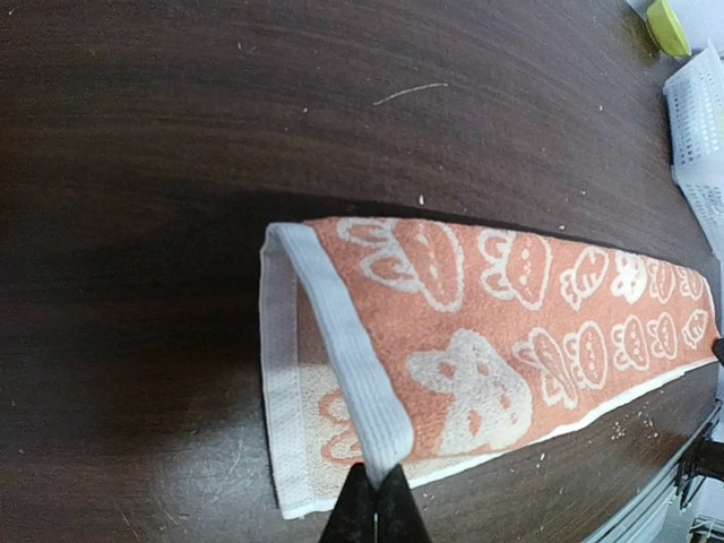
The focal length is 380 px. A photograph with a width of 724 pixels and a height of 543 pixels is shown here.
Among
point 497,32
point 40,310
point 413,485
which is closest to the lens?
point 40,310

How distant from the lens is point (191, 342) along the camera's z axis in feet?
0.442

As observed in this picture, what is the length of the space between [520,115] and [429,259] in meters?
0.142

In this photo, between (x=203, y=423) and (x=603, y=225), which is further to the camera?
(x=603, y=225)

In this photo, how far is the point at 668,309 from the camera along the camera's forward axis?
302 mm

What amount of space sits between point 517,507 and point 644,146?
0.391m

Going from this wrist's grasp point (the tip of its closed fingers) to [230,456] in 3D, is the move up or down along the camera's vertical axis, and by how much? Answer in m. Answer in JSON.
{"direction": "down", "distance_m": 0.019}

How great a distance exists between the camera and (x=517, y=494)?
217 mm

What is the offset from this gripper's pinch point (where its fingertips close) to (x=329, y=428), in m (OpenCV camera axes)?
(-0.019, 0.010, 0.062)

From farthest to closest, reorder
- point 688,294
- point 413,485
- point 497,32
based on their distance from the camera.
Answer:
point 688,294, point 497,32, point 413,485

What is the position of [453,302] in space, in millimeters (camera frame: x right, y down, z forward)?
(37, 9, 168)

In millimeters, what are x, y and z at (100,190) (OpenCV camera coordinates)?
(-105, -36, 119)

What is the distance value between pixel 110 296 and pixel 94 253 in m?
0.018

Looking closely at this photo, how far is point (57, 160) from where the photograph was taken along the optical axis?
0.109 meters

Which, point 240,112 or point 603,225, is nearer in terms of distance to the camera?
point 240,112

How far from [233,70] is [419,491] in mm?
225

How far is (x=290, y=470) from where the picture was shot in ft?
0.486

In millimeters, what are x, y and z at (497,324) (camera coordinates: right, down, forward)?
(62, 20, 181)

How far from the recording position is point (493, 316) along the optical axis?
18.2cm

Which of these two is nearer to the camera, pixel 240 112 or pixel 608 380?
pixel 240 112

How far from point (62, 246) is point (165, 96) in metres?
0.073

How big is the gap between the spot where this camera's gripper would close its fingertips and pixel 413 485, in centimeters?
10.1

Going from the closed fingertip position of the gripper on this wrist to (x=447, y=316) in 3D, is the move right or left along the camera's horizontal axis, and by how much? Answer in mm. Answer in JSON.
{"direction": "right", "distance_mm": 32}

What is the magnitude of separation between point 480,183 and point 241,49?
144 mm

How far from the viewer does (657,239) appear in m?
0.336

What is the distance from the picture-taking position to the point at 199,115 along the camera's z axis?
0.137 metres

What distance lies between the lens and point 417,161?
0.609ft
